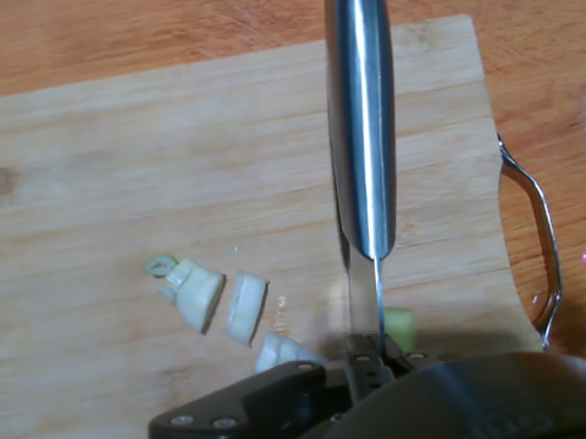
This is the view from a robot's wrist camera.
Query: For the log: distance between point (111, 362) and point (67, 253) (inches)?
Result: Around 2.0 inches, point to point.
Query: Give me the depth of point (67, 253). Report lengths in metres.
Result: Approximately 0.241 metres.
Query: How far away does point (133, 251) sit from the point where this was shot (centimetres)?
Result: Roughly 24.1 centimetres from the viewpoint.
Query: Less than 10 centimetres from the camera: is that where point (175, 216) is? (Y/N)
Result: N.
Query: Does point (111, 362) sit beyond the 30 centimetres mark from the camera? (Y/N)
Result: N.
